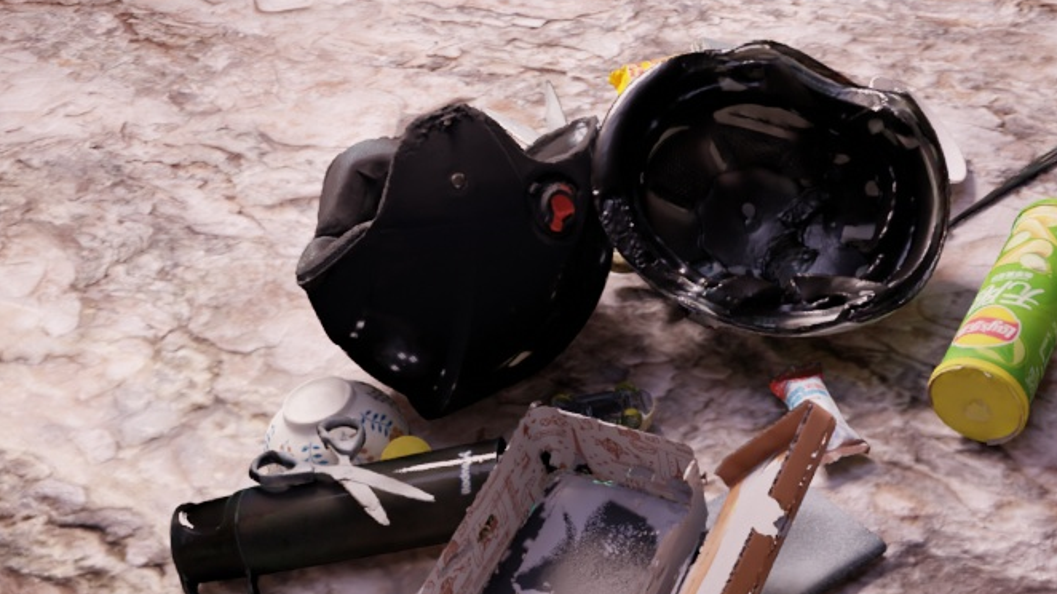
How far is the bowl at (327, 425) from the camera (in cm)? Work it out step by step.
Edges: (266, 431), (406, 429)
Physical span ≈ 11.0 cm
Apparent span = sqrt((406 - 266)^2 + (431 - 429)^2) = 140 px
Focal length ≈ 1470 px
Distance = focal length * physical span / apparent span = 1470 * 11.0 / 140 = 115.5 cm
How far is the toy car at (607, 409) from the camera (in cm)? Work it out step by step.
Edges: (549, 399), (651, 425)
Physical span ≈ 7.9 cm
Apparent span = sqrt((651 - 549)^2 + (425 - 399)^2) = 105 px
Distance = focal length * physical span / apparent span = 1470 * 7.9 / 105 = 110.6 cm
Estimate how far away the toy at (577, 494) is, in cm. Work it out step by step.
Edges: (548, 483), (615, 498)
Physical span ≈ 4.9 cm
Apparent span = sqrt((615 - 548)^2 + (498 - 483)^2) = 69 px
Distance = focal length * physical span / apparent span = 1470 * 4.9 / 69 = 104.4 cm
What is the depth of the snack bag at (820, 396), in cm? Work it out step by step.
Edges: (790, 374), (847, 457)
Physical span ≈ 7.4 cm
Apparent span = sqrt((847 - 790)^2 + (457 - 374)^2) = 101 px
Distance = focal length * physical span / apparent span = 1470 * 7.4 / 101 = 107.7 cm
